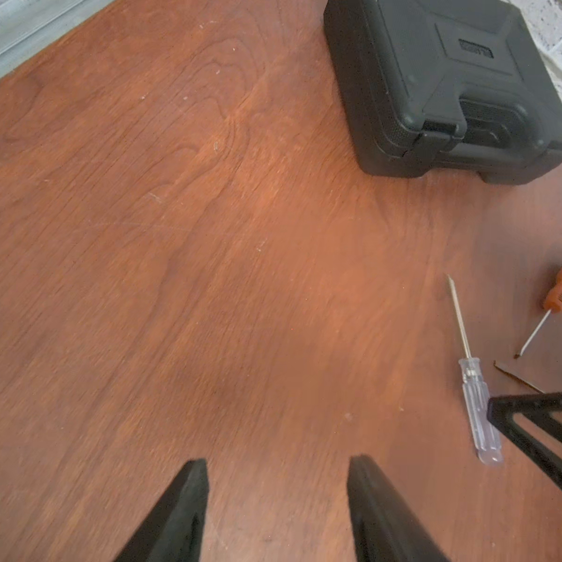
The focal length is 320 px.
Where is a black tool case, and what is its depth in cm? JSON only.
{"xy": [445, 87], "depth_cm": 26.3}
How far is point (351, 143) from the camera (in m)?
0.30
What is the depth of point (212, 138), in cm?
25.2
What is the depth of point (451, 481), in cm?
23.7
